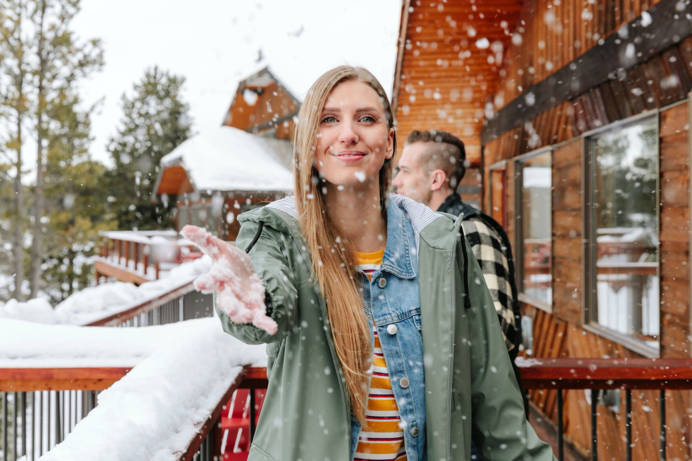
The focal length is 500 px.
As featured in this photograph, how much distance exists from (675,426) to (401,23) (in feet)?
15.3

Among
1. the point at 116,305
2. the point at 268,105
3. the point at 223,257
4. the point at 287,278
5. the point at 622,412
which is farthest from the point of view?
the point at 268,105

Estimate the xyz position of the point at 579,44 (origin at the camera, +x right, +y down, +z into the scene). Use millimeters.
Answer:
(2096, -1670, 4449)

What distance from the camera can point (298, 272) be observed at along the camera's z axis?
130cm

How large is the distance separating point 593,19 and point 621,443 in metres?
3.45

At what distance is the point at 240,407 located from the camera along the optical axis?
3553mm

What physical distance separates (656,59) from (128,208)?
98.8 ft

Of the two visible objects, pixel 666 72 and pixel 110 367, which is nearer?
pixel 110 367

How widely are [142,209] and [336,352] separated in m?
31.2

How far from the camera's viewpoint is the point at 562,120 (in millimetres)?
4844

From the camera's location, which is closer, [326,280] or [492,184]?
[326,280]

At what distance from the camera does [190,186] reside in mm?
19875

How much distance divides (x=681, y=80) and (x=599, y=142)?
4.39 ft

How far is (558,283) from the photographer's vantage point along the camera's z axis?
4961 millimetres

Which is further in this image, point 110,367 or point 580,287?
point 580,287

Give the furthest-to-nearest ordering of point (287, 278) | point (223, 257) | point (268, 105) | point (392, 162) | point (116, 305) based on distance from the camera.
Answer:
point (268, 105)
point (116, 305)
point (392, 162)
point (287, 278)
point (223, 257)

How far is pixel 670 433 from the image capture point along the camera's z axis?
123 inches

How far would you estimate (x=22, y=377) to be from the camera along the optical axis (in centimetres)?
201

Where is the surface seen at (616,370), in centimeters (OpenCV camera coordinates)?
(115, 59, 211)

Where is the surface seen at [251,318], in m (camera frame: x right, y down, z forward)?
(-0.19, 0.18, 1.00)

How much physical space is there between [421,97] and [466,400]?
20.7 feet

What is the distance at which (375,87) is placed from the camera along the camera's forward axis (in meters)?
1.48

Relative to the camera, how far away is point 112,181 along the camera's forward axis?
2978 centimetres
